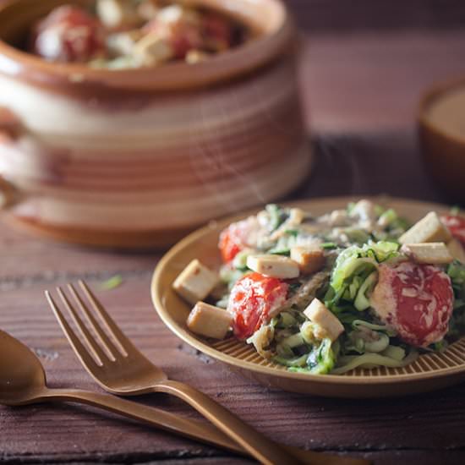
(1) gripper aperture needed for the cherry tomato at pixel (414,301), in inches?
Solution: about 1.0 in
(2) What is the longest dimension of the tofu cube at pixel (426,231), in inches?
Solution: about 0.7 in
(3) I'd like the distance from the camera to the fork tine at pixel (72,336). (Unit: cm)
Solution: about 49.4 cm
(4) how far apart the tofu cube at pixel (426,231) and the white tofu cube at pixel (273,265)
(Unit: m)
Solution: about 0.059 m
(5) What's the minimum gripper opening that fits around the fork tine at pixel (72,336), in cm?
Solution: about 0.3 cm
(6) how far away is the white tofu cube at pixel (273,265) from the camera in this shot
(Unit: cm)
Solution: about 48.7 cm
